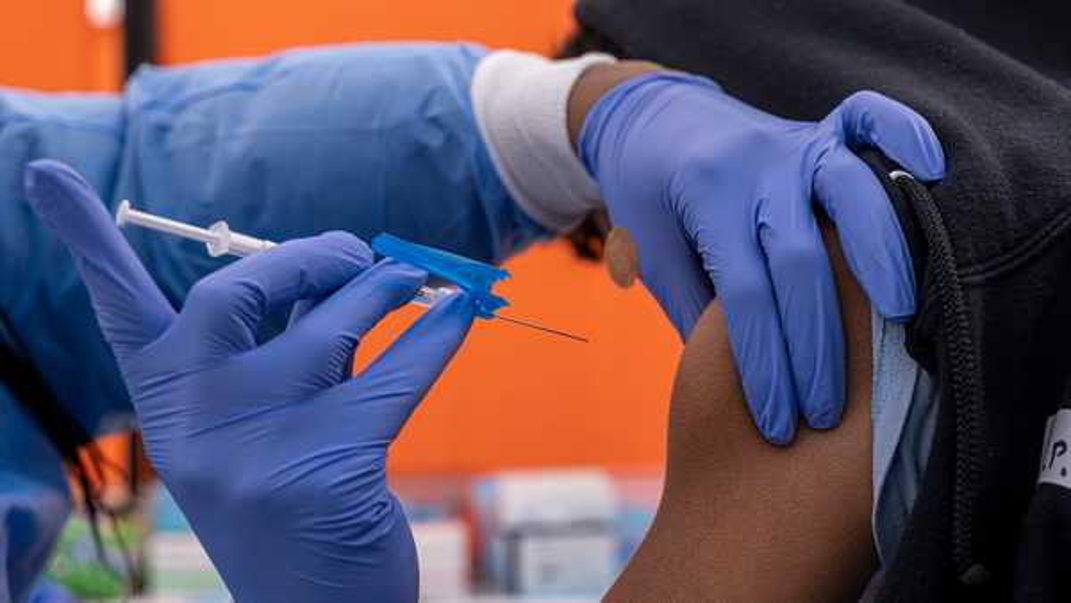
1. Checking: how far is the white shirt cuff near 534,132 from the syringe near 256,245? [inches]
7.2
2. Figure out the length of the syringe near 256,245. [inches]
5.4
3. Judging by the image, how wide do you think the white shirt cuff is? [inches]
2.8
